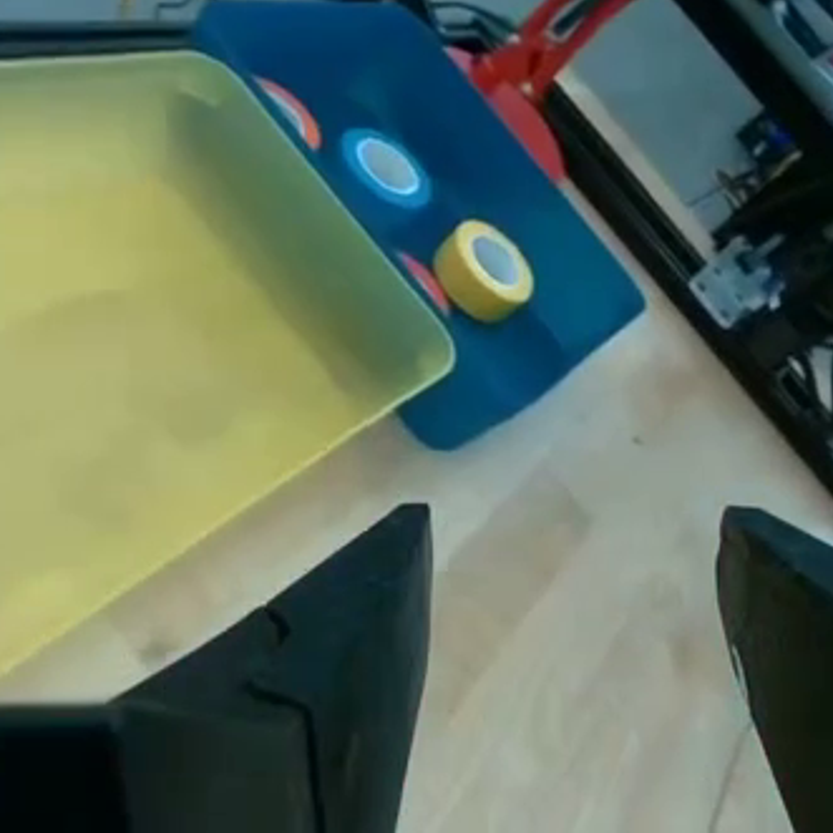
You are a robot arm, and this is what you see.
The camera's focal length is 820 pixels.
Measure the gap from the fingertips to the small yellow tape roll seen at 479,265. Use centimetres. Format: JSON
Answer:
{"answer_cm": 39.3}
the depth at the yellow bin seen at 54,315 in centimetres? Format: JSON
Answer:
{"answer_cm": 32.6}
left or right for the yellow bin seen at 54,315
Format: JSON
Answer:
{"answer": "left"}
